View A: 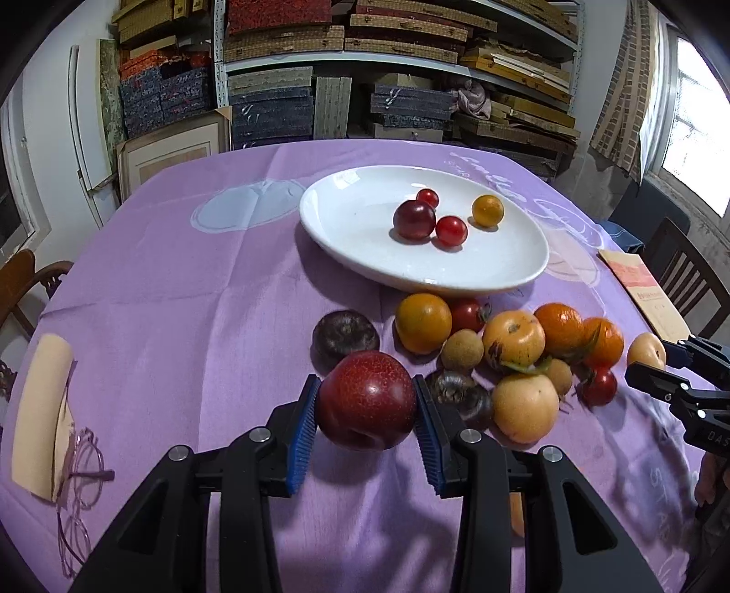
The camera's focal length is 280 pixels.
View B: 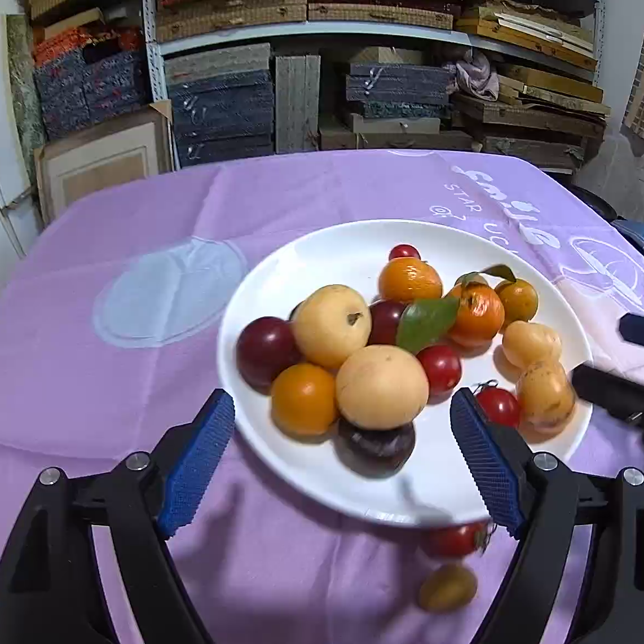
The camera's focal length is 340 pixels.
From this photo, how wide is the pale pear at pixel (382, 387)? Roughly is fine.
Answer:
5 cm
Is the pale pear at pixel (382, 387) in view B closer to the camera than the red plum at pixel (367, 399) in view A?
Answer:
no
